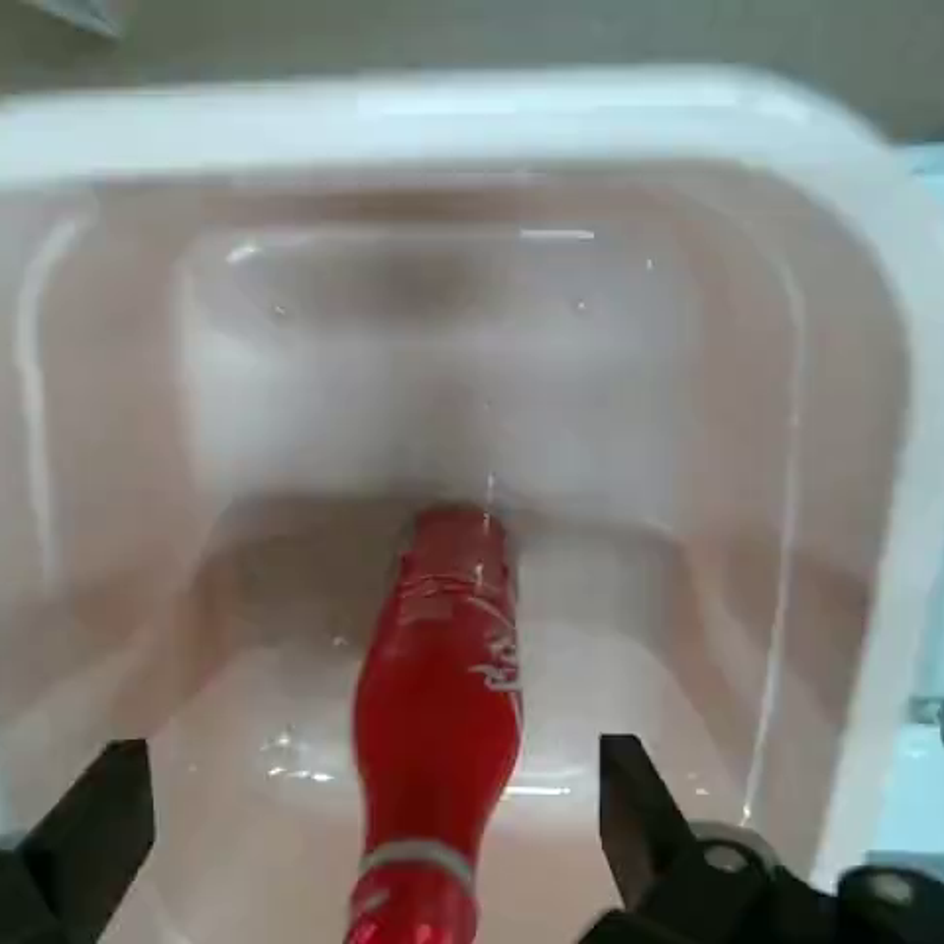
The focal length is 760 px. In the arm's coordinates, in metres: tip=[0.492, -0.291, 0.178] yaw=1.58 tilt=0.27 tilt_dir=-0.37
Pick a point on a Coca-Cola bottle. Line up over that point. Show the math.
Coca-Cola bottle: pixel (437, 679)
Where the gripper would land: (443, 469)
Offset right in the picture ≈ 0.006 m
Offset up in the picture ≈ -0.025 m
Picture right, in the arm's axes = (cos(yaw), sin(yaw)) = (cos(1.58), sin(1.58)) = (-0.009, 1.000)
Picture up, in the arm's axes = (-sin(yaw), cos(yaw)) = (-1.000, -0.009)
Move = offset right · picture right + offset up · picture up = 0.006 · (-0.009, 1.000) + (-0.025) · (-1.000, -0.009) = (0.025, 0.006) m
Target = tip + move = (0.492, -0.291) + (0.025, 0.006) = (0.517, -0.285) m
Length of the move = √(0.025² + 0.006²) = 0.026 m
Lined up already (within 0.02 m)? 0.026 ≥ 0.02, so no
